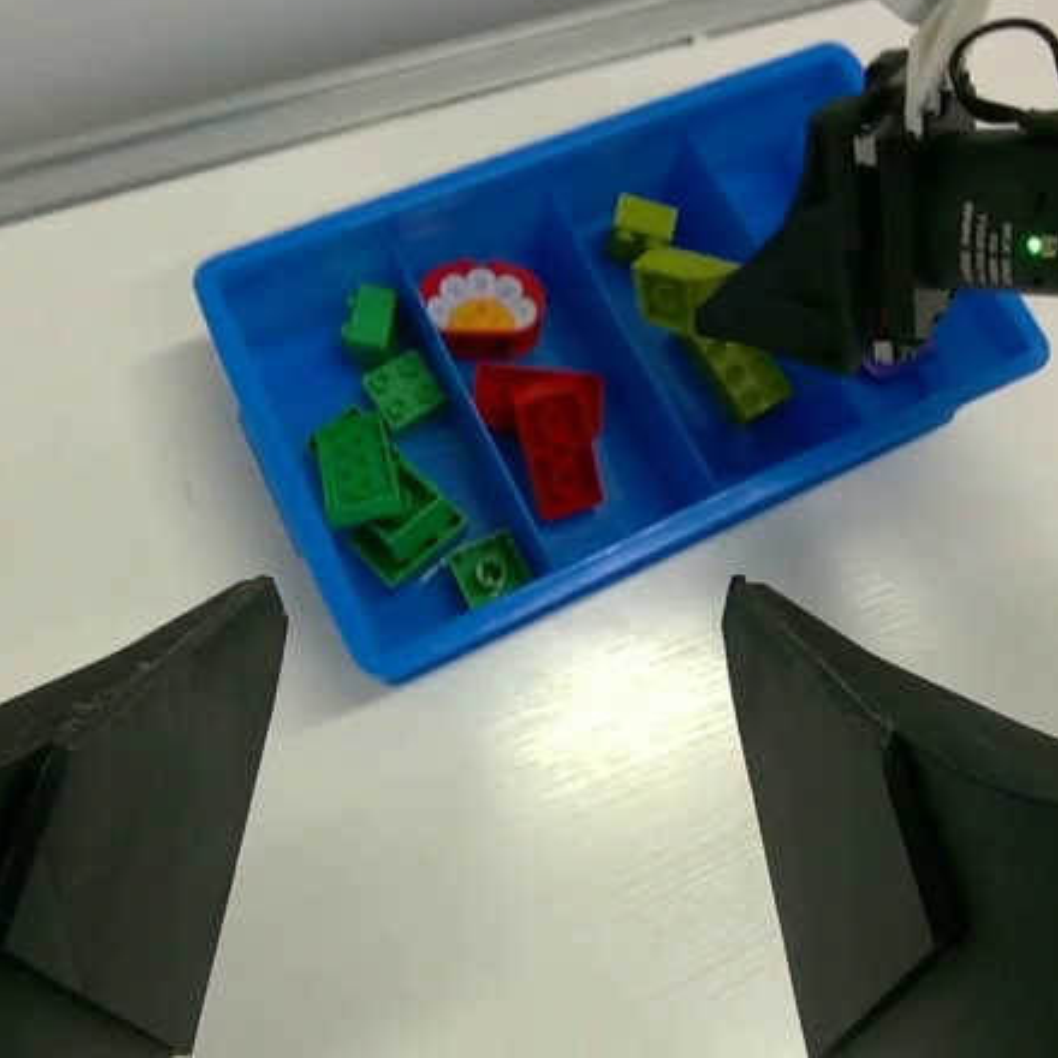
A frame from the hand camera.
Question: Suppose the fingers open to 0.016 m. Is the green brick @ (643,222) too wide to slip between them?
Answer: Yes

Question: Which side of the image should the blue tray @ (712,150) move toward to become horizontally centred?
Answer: Left

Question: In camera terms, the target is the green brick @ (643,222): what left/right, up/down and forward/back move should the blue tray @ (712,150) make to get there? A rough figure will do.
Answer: Left 0.04 m; down 0.04 m; back 0.01 m

